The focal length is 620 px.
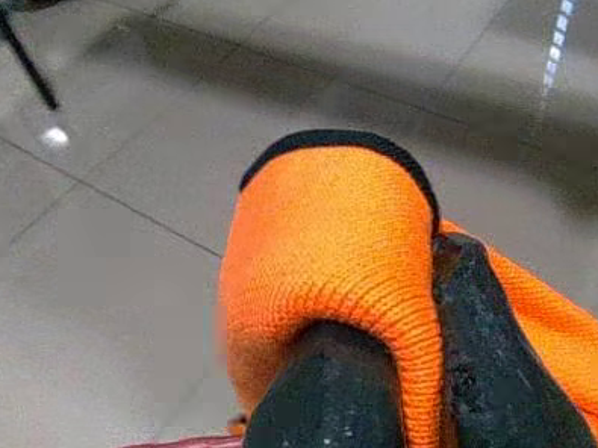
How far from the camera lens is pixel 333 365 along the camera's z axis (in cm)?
6.4

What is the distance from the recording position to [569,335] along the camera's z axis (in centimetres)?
11.2

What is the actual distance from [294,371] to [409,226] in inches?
1.02

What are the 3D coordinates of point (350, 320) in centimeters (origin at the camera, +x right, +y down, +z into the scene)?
(0.6, 1.1, 6.8)

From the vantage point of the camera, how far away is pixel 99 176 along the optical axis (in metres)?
1.342

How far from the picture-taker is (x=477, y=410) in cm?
5.9

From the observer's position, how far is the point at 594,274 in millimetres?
953

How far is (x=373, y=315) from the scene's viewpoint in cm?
6.7

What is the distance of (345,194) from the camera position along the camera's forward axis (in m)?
0.082

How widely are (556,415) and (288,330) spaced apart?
1.24 inches

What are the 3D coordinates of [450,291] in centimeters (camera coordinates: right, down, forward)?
(1.9, 0.9, 7.5)

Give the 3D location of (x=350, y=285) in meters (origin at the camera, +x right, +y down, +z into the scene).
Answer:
(0.006, 0.007, 0.069)

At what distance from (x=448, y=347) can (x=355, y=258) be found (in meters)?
0.015

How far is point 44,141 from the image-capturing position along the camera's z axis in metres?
1.453

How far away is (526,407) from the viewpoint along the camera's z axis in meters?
0.058
